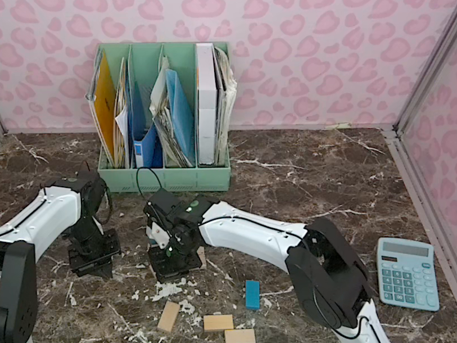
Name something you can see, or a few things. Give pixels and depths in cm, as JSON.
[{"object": "small teal rectangular block", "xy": [253, 289], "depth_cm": 91.5}, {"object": "papers and folders stack", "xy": [150, 114], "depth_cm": 96.0}, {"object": "mint green file organizer", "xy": [164, 108], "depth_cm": 95.9}]
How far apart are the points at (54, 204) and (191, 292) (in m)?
0.421
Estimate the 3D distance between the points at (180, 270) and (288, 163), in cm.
48.4
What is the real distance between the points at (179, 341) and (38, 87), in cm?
75.5
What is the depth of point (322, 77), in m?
1.145
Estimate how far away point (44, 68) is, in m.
1.116
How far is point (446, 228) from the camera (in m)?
1.067
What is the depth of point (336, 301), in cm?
55.8
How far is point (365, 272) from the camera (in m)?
0.592
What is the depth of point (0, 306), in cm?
48.6
